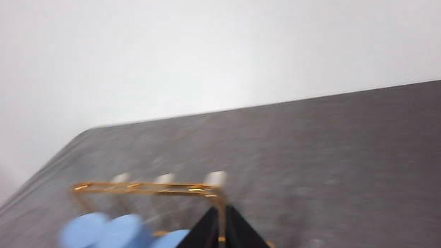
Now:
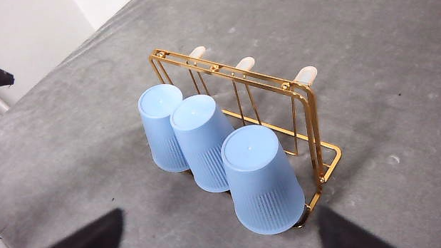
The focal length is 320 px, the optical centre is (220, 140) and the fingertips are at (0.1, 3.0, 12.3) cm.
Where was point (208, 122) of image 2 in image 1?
[133, 238]
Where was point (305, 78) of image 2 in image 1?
[216, 181]
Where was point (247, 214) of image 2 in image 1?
out of view
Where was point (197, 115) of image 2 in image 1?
[121, 235]
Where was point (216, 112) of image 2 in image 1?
[141, 228]
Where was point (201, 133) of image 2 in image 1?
out of view
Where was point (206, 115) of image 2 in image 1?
[130, 232]
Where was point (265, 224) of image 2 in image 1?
out of view
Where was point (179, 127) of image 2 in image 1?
out of view
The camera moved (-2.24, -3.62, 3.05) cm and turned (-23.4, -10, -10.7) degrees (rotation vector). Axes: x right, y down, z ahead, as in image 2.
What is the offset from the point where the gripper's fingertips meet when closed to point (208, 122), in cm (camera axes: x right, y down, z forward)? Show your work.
Match in image 1: (133, 238)
Lens distortion: small
With the camera's turn undone = (133, 238) rotated by (23.4, 10, 10.7) degrees = (189, 92)
Shift in y = 92 − 122 = -30 px
Pixels from centre = 92 − 140 = -48 px
Depth = (focal length × move down − pixels from centre × move ahead) ÷ shift = (320 × (-3.62) − (-48) × 3.05) ÷ (-30) = (-1158.4 − (-146.4)) ÷ (-30) = -1012 ÷ (-30) = 33.7 cm
Right of the camera = (x − centre x) × depth ÷ focal length = (208 − 220) × 33.7 ÷ 320 = -1.3 cm
Down from the camera = (y − centre y) × depth ÷ focal length = (122 − 140) × 33.7 ÷ 320 = -1.9 cm
Offset = (right, down, depth) − fingertips = (-1.3, -1.9, 33.7) − (0.1, 3.0, 12.3) = (-1.4, -4.9, 21.4) cm
Would closing now pinch that exact spot? no
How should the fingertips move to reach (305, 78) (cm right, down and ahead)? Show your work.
Match in image 1: (216, 181)
Lens distortion: small
With the camera's turn undone = (216, 181) rotated by (23.4, 10, 10.7) degrees = (278, 52)
Shift in x = 278 − 305 = -27 px
Pixels from centre = 278 − 220 = 58 px
Depth = (focal length × move right − pixels from centre × move ahead) ÷ shift = (320 × (-2.24) − 58 × 3.05) ÷ (-27) = (-716.8 − 176.9) ÷ (-27) = -893.7 ÷ (-27) = 33.1 cm
Right of the camera = (x − centre x) × depth ÷ focal length = (305 − 220) × 33.1 ÷ 320 = 8.8 cm
Down from the camera = (y − centre y) × depth ÷ focal length = (78 − 140) × 33.1 ÷ 320 = -6.4 cm
Offset = (right, down, depth) − fingertips = (8.8, -6.4, 33.1) − (0.1, 3.0, 12.3) = (8.7, -9.4, 20.8) cm
Would closing now pinch that exact spot? no
